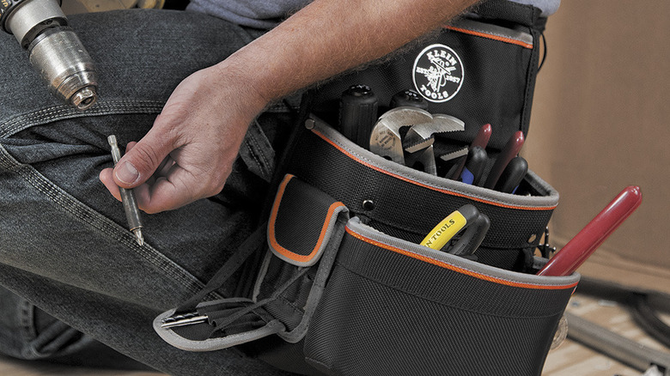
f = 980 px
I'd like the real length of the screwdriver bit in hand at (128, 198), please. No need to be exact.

Around 89 mm.

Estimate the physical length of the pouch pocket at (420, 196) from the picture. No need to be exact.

Around 230 mm.

